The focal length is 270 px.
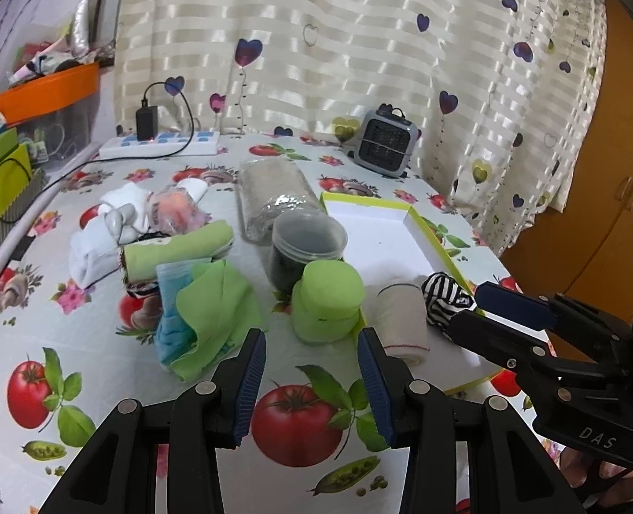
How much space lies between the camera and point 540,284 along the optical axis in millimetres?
780

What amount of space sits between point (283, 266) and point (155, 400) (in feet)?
0.519

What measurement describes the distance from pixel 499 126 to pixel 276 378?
2.715 feet

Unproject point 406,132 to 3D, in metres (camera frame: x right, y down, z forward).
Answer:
(0.184, -0.254, 0.490)

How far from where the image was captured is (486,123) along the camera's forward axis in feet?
1.852

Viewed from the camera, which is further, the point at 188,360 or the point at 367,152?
the point at 367,152

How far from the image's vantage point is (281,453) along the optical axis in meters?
0.152

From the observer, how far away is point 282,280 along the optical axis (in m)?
0.255

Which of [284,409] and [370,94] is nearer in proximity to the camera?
[284,409]

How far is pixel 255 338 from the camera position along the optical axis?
0.107m

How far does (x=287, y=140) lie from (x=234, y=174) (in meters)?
0.239

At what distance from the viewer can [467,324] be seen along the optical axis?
0.375 feet

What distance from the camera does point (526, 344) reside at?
9.0 cm

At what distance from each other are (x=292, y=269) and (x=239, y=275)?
0.155 ft

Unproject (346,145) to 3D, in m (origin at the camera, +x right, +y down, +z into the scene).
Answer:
(0.077, -0.288, 0.655)

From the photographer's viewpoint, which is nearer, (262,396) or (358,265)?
(262,396)

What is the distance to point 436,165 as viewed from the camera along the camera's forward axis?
2.211ft

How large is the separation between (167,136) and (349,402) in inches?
21.67

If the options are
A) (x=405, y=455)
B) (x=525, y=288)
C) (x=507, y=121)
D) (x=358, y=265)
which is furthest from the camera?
(x=525, y=288)

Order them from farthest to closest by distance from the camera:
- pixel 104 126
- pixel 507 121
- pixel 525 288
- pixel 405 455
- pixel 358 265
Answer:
pixel 525 288 > pixel 507 121 > pixel 104 126 > pixel 358 265 > pixel 405 455

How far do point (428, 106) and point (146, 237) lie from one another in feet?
2.348

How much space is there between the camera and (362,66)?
511 millimetres

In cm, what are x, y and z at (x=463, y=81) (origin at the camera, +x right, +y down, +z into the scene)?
(36.6, -43.8, 49.7)
